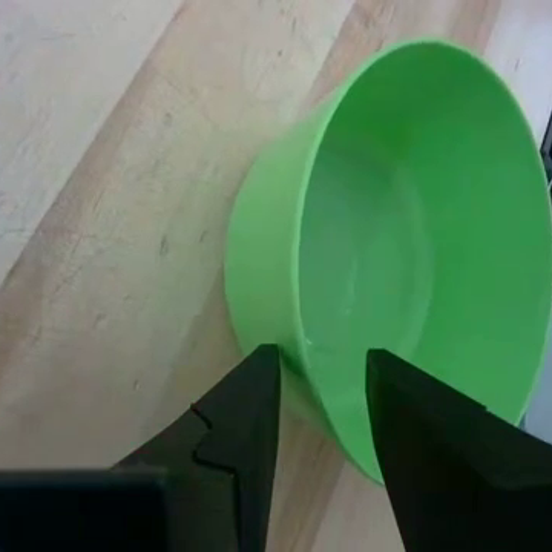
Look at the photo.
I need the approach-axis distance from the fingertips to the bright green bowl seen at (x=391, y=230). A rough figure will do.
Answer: 3 in or so.
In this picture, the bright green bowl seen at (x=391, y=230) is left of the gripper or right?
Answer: Looks like right.
